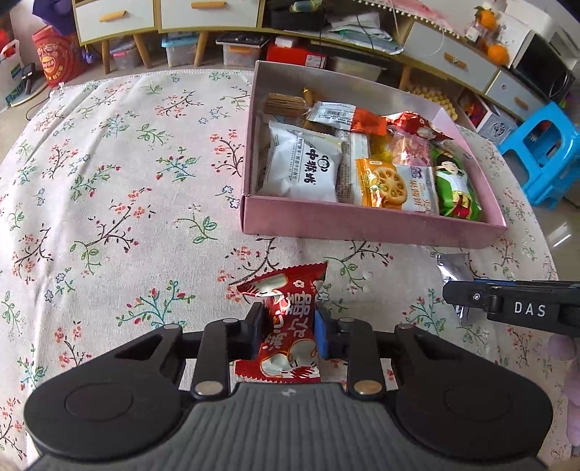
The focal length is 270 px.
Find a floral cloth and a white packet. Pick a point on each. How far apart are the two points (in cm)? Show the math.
Floral cloth: pixel (123, 239), depth ≈ 17.5 cm
White packet: pixel (303, 159), depth ≈ 18.8 cm
Offset across the image ≈ 14.6 cm
Depth offset = 18.8 - 17.5 = 1.3 cm
Distance = sqrt(offset across the image^2 + depth offset^2) = sqrt(14.6^2 + 1.3^2) = 14.7 cm
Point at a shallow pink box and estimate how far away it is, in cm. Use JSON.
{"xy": [264, 215], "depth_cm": 17.2}
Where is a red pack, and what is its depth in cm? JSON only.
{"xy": [289, 354], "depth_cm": 13.7}
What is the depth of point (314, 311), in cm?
13.4
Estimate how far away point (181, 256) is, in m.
0.178
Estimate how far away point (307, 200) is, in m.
0.162
